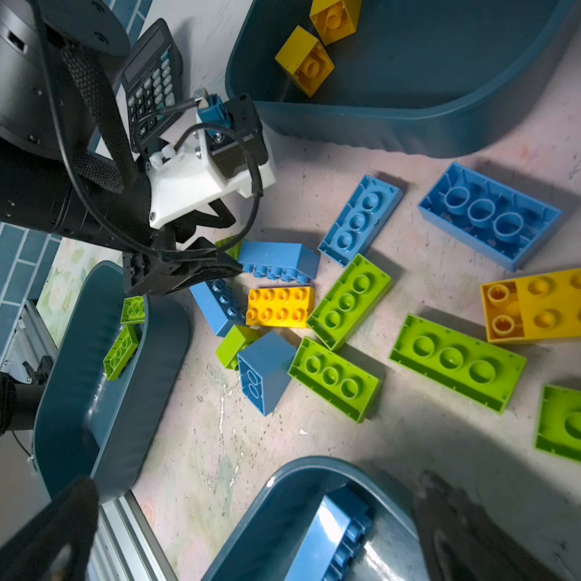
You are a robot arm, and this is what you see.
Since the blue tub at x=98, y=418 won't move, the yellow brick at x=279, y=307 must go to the left in the image to meet it.
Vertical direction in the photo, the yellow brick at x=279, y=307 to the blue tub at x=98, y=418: down.
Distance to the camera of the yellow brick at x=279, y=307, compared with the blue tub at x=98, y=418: closer.
